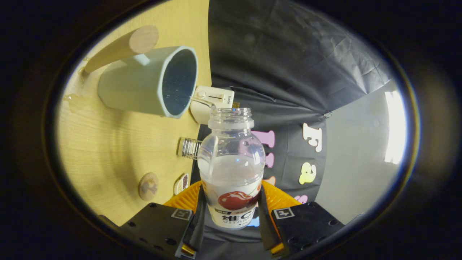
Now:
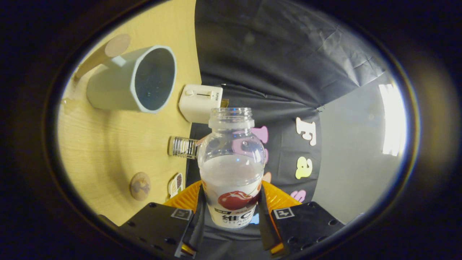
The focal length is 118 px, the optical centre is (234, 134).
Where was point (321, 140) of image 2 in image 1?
[327, 146]
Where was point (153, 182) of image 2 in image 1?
[161, 183]
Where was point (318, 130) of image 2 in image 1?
[324, 136]
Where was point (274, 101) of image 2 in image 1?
[283, 105]
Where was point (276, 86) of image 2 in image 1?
[285, 90]
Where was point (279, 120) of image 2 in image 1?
[286, 125]
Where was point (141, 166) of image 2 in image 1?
[151, 166]
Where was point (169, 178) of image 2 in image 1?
[175, 179]
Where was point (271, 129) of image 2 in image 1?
[278, 133]
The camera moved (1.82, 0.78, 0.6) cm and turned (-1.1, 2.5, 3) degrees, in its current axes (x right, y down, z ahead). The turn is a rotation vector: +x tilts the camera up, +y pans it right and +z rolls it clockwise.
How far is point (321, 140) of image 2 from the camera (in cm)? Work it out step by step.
Match in image 1: (327, 146)
Lens distortion: too large to triangulate
Estimated depth ≈ 112.7 cm
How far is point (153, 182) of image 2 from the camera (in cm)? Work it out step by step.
Match in image 1: (161, 183)
Lens distortion: too large to triangulate
Estimated depth ≈ 24.9 cm
